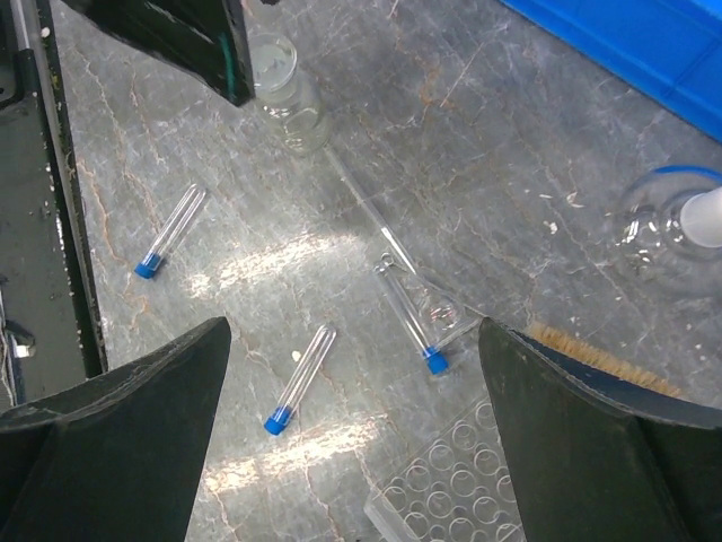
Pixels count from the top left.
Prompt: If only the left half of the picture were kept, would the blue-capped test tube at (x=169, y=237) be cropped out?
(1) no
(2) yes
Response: 1

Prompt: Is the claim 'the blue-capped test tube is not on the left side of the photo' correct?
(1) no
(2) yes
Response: 1

